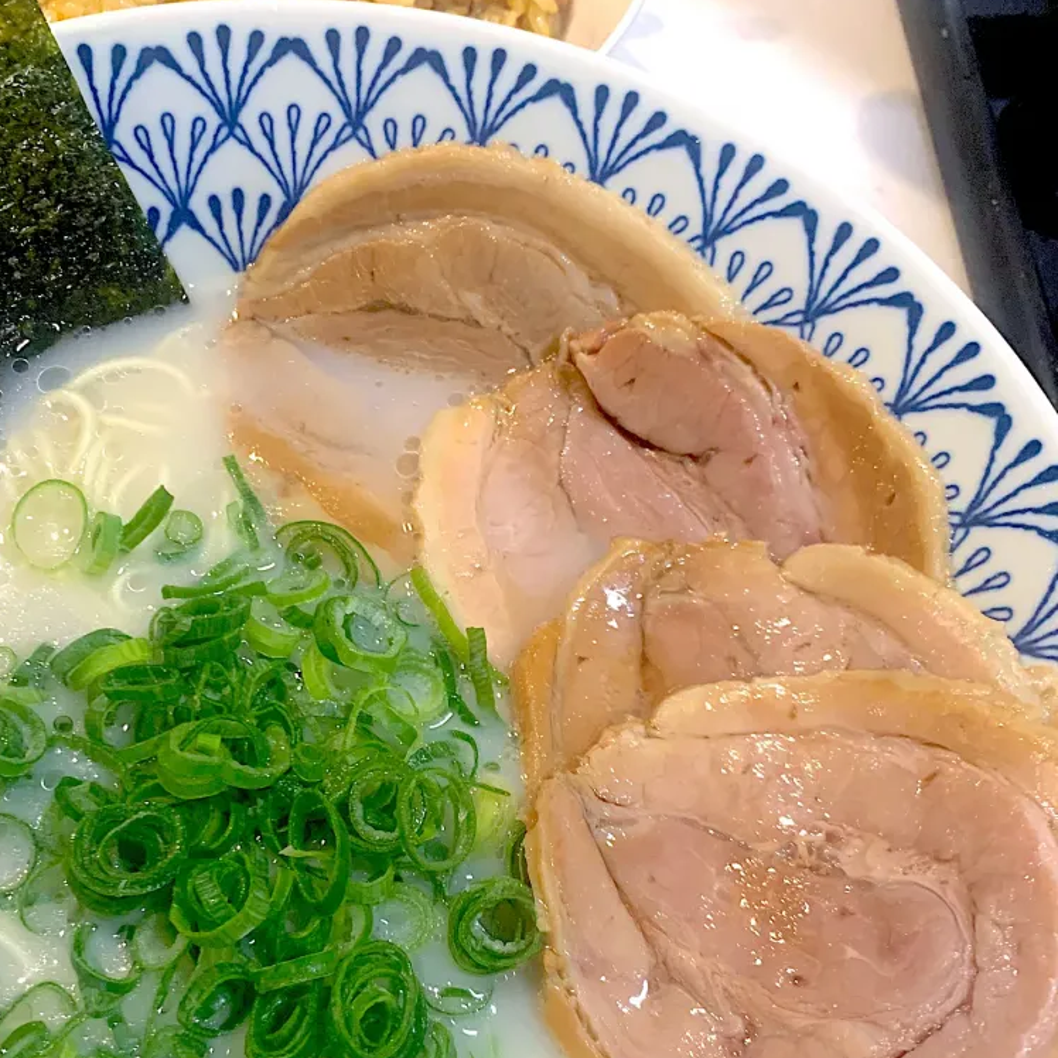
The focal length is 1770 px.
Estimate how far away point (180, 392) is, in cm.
31.2
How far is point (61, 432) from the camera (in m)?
0.31
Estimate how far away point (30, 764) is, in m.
0.27
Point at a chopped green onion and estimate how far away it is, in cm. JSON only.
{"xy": [376, 1010], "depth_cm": 24.5}
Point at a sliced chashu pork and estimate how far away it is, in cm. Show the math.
Pixel: (739, 632)
Edges: (518, 662), (997, 624)
Size in pixels = √((997 − 518)² + (662 − 624)²) = 481 px
Physical size ≈ 7.1 cm
Depth = focal length × physical size ÷ size in pixels = 1770 × 7.1 ÷ 481 = 26.1 cm
